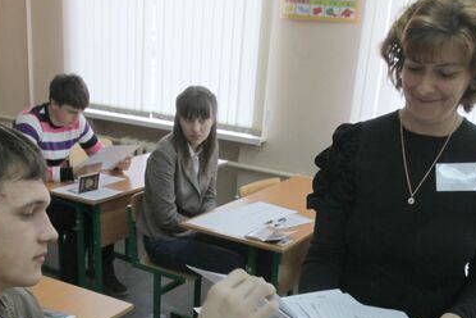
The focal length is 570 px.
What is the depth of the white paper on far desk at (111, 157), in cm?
343.2
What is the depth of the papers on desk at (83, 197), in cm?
311.9
